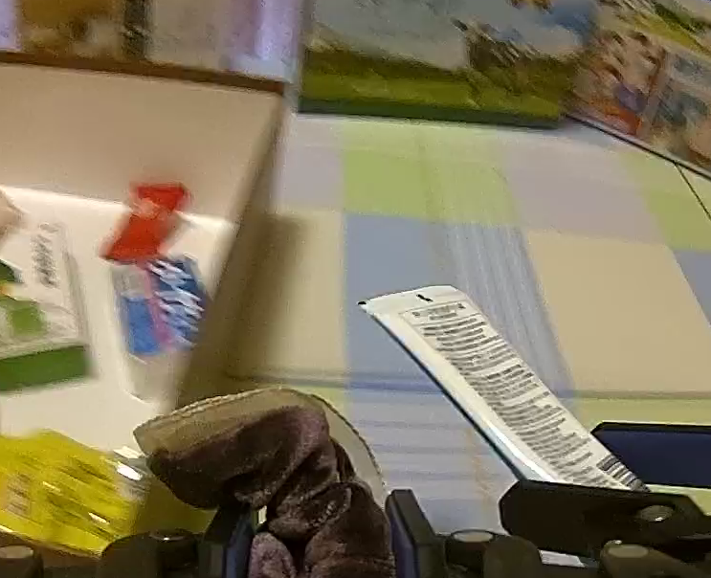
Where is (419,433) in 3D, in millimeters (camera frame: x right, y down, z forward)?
(35, 79, 386)

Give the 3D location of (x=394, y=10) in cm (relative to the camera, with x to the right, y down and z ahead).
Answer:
(3.5, -24.4, 59.0)

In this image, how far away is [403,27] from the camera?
60.1cm

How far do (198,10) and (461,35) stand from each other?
0.23 m

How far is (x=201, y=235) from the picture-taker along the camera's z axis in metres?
0.48

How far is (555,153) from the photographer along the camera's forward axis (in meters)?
0.67

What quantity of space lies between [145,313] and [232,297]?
0.07m

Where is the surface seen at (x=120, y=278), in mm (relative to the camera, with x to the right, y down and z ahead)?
(-135, -7, 395)

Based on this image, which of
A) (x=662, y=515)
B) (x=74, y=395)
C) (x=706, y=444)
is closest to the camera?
(x=662, y=515)

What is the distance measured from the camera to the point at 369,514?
12.5 centimetres

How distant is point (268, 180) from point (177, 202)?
0.09 metres

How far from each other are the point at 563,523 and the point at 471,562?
0.06m

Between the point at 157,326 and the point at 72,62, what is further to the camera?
the point at 72,62

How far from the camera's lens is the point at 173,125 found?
45.6 centimetres

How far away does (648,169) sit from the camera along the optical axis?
0.69m

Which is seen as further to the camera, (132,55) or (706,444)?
(132,55)

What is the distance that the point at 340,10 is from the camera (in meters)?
0.58

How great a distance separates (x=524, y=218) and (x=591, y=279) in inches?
3.21

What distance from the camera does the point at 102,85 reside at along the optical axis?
0.44m

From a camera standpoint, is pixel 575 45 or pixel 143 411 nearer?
pixel 143 411

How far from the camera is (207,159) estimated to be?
18.49 inches

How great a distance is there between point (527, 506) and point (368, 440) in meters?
0.23

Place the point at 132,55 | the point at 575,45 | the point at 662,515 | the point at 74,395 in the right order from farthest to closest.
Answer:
the point at 575,45, the point at 132,55, the point at 74,395, the point at 662,515
